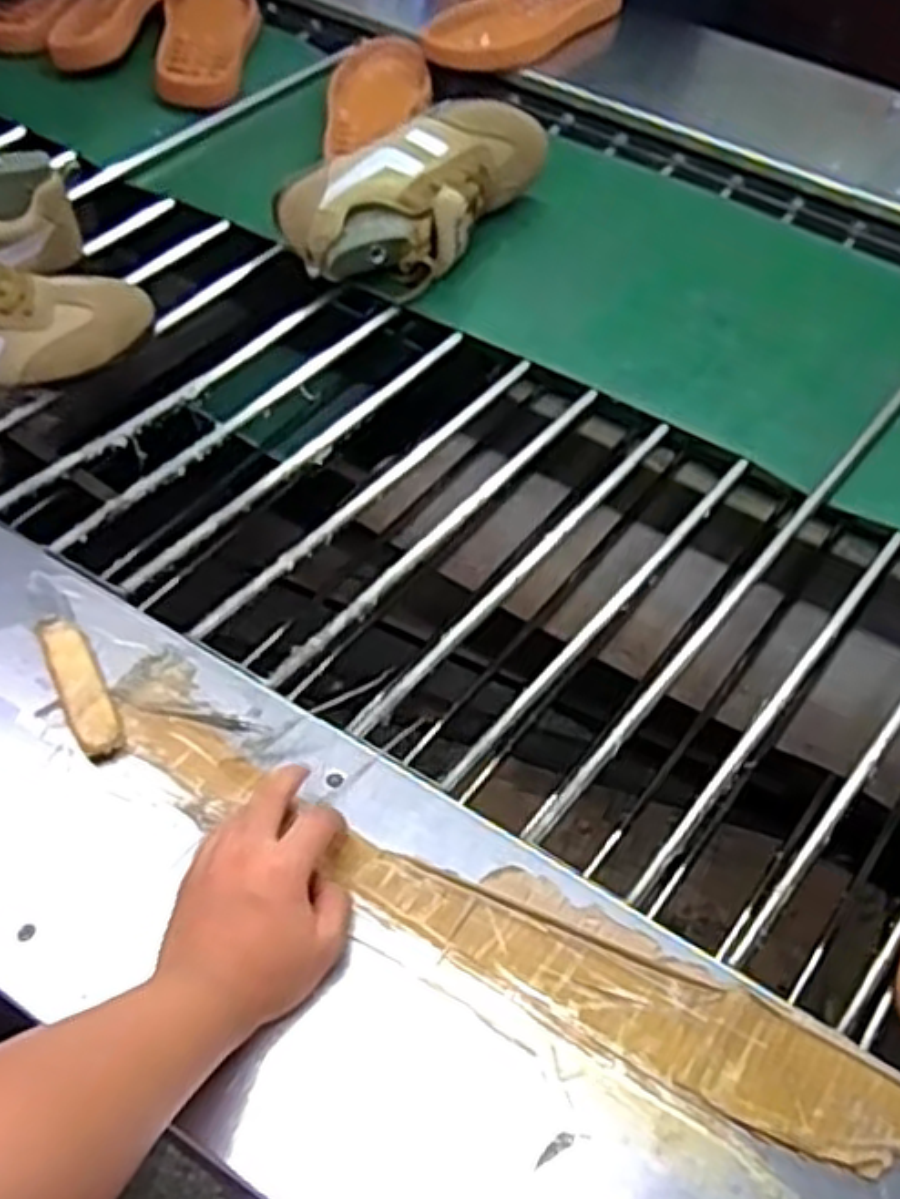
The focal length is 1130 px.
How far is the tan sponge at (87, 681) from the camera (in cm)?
71.2
